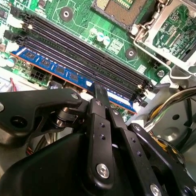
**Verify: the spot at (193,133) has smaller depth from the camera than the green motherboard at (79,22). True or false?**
false

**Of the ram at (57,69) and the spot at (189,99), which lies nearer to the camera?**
the ram at (57,69)

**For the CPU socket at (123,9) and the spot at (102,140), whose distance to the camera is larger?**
the CPU socket at (123,9)

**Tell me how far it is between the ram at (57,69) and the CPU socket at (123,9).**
8.3 cm

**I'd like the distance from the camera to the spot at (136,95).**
18.6 cm

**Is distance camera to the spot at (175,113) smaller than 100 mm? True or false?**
false

